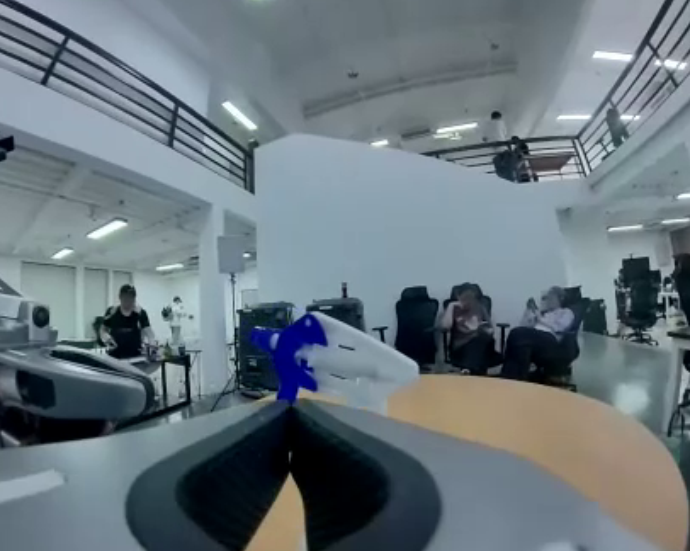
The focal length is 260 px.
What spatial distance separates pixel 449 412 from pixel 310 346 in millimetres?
556

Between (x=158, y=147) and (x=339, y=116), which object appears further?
(x=339, y=116)

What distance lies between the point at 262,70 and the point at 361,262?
9.604 ft

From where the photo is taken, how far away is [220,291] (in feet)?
8.49

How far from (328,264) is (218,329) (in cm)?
139.2

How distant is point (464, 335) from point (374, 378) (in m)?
2.22

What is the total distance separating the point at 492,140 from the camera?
327.8 centimetres

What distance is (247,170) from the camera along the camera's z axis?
315.0cm

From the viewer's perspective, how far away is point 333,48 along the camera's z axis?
8.812ft

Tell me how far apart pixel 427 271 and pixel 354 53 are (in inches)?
115.87

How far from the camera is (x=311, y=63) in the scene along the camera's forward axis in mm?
2872

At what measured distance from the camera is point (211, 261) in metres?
2.57

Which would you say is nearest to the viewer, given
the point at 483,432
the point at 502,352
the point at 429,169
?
the point at 483,432

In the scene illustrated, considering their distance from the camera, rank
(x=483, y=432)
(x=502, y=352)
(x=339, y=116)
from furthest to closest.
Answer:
1. (x=339, y=116)
2. (x=502, y=352)
3. (x=483, y=432)

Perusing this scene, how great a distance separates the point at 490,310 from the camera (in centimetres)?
216.3

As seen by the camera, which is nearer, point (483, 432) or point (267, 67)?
point (483, 432)

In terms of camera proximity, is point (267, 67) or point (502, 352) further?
point (267, 67)

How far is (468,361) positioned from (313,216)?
6.726 feet

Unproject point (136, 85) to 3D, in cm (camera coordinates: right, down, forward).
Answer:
(-205.7, -201.1, 175.3)

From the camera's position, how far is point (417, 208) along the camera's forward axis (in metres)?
2.54

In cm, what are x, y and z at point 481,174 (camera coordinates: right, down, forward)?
(140.6, -100.9, 243.0)

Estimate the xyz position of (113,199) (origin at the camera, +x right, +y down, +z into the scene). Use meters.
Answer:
(-2.794, -0.960, 2.304)

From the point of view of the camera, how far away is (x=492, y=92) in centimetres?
341.5
